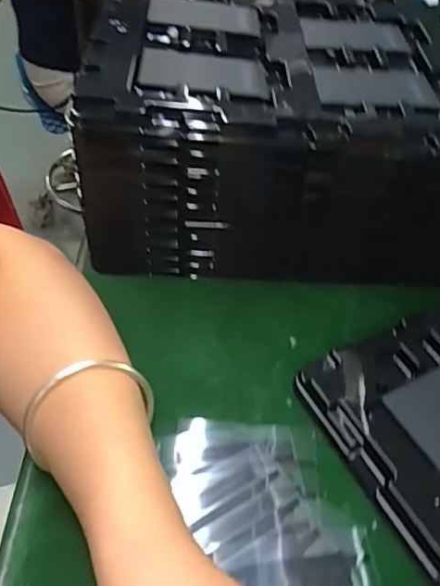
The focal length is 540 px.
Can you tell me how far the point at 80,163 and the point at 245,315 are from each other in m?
0.147

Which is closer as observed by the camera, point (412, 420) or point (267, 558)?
point (267, 558)

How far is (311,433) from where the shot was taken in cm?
32.2

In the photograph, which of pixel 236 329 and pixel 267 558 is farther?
pixel 236 329

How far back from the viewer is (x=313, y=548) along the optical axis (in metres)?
0.278

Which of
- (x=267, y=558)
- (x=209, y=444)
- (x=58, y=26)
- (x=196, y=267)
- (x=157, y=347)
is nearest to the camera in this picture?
(x=267, y=558)

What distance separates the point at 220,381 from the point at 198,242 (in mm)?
99

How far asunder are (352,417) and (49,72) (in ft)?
3.218

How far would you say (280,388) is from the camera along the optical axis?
343 millimetres

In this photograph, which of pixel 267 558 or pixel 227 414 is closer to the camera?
pixel 267 558

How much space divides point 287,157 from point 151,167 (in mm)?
81

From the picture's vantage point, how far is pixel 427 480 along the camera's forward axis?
0.287 metres

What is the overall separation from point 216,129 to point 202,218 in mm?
68

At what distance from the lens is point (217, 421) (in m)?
0.324

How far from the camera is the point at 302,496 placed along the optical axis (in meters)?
0.297

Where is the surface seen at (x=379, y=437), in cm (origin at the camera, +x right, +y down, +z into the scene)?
(9.2, 8.3, 30.7)

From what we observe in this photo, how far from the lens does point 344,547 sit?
11.02 inches

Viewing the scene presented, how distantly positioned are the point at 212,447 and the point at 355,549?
93mm

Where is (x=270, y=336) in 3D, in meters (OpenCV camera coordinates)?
(0.034, 0.030, 0.367)

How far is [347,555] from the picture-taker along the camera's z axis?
0.277m

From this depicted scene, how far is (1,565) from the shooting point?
0.266 meters

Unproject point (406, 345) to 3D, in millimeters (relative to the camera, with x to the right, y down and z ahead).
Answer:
(122, 35, 348)

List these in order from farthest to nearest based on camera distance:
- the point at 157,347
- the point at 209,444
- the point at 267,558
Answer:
the point at 157,347 > the point at 209,444 > the point at 267,558
